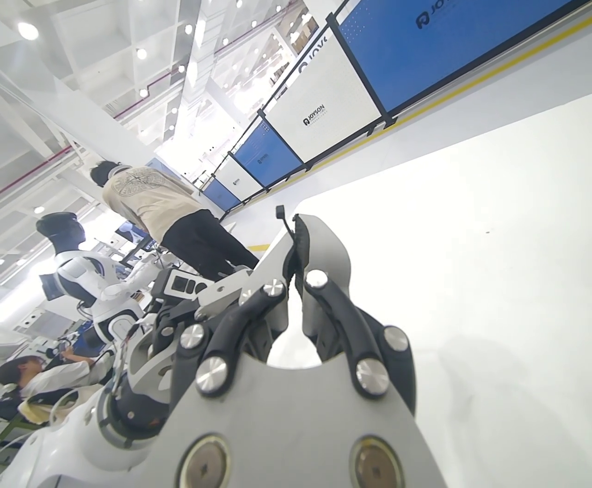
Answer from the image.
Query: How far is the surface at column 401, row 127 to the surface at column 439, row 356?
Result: About 2.18 m
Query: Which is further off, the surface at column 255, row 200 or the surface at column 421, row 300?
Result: The surface at column 255, row 200
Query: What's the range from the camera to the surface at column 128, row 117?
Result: About 4.30 m
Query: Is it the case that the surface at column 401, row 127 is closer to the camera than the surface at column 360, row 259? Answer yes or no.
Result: No
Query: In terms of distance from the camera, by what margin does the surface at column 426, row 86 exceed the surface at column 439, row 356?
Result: About 1.63 m
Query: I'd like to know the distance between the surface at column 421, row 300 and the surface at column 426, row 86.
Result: About 2.31 m
